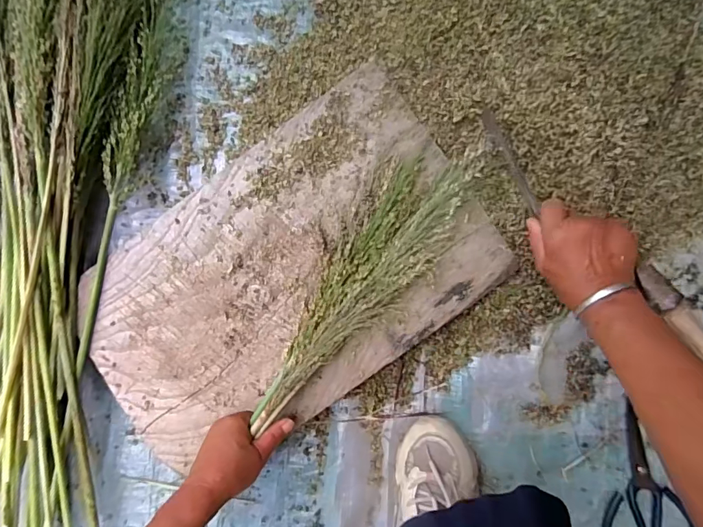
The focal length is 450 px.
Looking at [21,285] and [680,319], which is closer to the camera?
[680,319]

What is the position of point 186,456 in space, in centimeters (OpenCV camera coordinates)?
(-19.6, 22.9, 53.2)

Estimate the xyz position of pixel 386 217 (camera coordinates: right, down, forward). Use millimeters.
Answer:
(40, -52, 511)

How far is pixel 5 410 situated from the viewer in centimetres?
52.0

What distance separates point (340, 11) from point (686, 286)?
55.6cm

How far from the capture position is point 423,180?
0.522 m

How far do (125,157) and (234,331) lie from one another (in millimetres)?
252

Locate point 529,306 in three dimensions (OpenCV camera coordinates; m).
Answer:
(0.221, 0.053, 0.554)

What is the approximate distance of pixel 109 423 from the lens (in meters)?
0.586

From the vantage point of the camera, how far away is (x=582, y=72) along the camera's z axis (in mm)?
520

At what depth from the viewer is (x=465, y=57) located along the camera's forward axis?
545mm

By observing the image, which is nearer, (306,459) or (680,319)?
(680,319)

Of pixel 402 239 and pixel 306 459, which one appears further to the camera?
pixel 306 459

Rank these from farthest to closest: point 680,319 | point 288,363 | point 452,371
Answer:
1. point 452,371
2. point 288,363
3. point 680,319

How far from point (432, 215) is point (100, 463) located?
52.3 centimetres

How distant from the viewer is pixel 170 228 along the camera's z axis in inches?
21.50

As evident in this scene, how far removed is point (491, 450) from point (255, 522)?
30.7 centimetres

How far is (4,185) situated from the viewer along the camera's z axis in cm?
54.1

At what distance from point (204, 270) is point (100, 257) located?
0.421 ft

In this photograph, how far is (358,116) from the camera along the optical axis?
0.534m

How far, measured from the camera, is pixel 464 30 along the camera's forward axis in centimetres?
55.3

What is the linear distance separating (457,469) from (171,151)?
54.0 centimetres

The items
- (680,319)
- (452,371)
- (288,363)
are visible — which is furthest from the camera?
(452,371)
